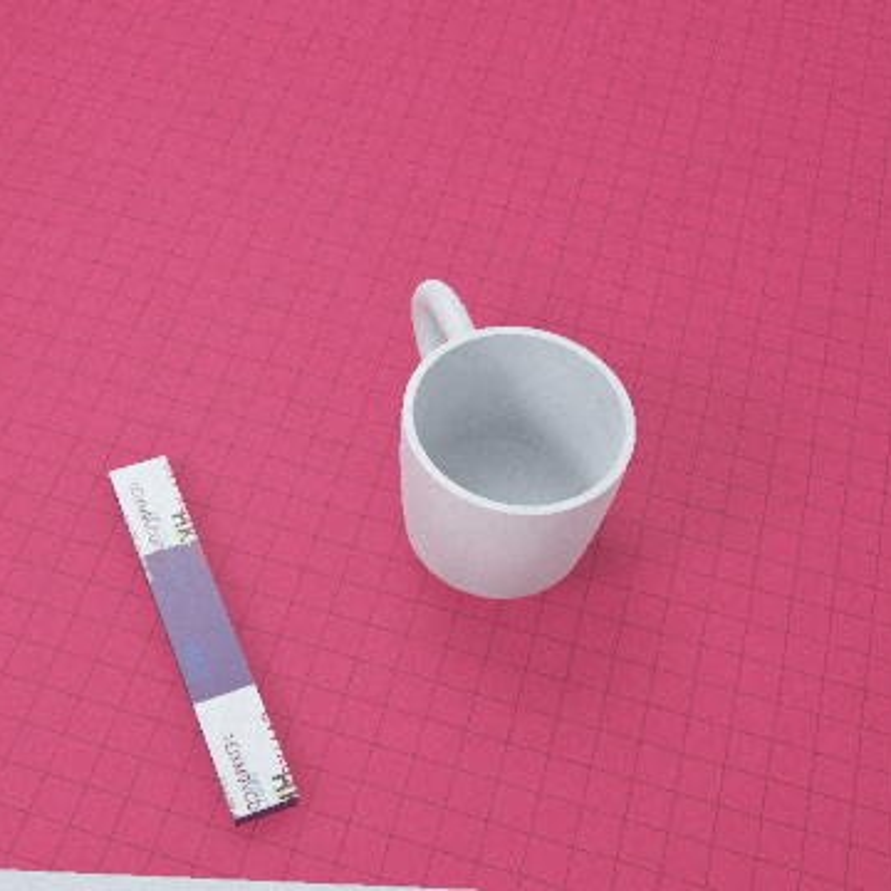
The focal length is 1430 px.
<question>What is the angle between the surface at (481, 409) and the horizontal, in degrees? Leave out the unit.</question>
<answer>84</answer>
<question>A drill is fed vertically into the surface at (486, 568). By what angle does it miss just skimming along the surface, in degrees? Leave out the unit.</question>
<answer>6</answer>
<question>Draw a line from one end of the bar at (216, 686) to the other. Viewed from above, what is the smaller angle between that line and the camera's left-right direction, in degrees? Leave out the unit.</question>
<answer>66</answer>
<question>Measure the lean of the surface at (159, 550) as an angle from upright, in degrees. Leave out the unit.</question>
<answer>90</answer>
